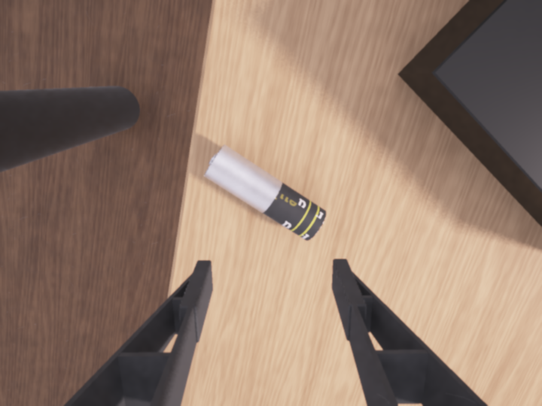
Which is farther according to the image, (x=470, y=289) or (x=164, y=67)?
(x=164, y=67)

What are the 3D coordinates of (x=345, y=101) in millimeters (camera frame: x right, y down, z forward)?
(42, -57, 218)

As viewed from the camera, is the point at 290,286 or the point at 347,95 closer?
the point at 347,95

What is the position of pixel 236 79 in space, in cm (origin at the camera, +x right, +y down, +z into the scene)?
(-1.9, -6.8, 21.5)

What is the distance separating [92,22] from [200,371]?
744 millimetres

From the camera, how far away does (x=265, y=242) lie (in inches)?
9.60

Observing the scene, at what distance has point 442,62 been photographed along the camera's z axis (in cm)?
16.5

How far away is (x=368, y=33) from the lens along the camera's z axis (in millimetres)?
207

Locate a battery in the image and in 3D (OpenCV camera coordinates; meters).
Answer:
(265, 193), at (-0.003, -0.005, 0.213)

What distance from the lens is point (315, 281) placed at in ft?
0.826

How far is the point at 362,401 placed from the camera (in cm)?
28.1

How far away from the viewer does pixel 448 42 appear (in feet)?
0.586

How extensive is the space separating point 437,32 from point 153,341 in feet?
0.659

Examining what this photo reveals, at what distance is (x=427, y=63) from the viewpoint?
0.182m

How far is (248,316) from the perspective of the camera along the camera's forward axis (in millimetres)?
260

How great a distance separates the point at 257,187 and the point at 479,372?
0.679ft

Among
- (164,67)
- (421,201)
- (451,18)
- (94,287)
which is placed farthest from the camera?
(94,287)

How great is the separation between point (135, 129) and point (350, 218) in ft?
2.290
